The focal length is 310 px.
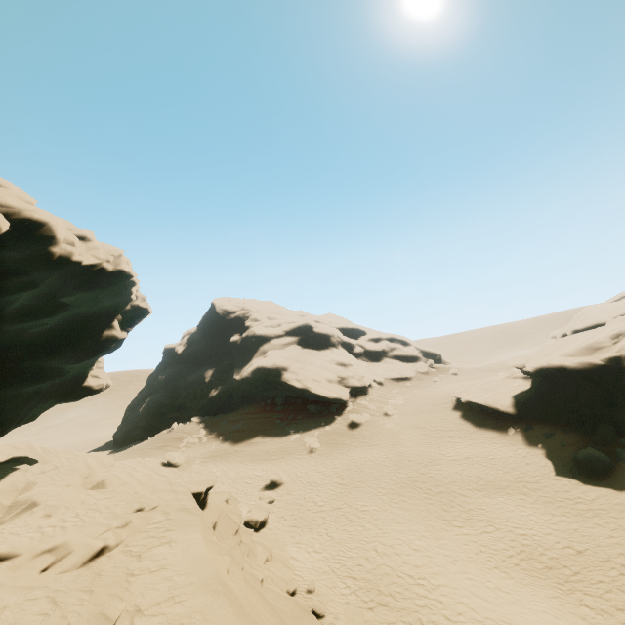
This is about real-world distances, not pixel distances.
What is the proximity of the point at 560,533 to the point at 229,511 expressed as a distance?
15.2m

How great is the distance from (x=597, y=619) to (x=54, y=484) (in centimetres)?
1940

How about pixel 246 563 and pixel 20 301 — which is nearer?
pixel 20 301

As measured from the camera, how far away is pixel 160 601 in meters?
5.50

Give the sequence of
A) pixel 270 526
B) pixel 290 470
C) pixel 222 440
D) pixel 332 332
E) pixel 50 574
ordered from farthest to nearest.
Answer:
pixel 332 332
pixel 222 440
pixel 290 470
pixel 270 526
pixel 50 574

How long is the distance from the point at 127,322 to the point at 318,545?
48.2ft

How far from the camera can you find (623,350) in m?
19.6

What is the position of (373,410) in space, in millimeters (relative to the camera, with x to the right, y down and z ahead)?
(6738, 10835, 34500)

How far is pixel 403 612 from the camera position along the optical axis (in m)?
10.8

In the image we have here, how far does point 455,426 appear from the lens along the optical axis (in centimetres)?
2817

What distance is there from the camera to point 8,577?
6.68 meters

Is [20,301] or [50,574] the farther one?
[20,301]

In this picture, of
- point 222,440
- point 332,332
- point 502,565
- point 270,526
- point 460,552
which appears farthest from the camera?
point 332,332

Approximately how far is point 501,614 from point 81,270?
59.2ft

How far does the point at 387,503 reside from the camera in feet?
59.3

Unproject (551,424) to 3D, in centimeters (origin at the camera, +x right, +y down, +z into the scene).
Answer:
(1761, 825, 2305)

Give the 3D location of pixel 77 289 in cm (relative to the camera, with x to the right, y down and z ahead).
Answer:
(-799, -78, 1063)

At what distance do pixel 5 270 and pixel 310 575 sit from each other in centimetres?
1512

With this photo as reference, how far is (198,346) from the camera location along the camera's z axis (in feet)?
178

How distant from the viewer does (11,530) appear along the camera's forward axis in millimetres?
8328

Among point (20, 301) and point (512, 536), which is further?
point (512, 536)

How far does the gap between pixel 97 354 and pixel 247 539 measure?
10263 millimetres

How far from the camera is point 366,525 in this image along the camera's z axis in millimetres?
16094
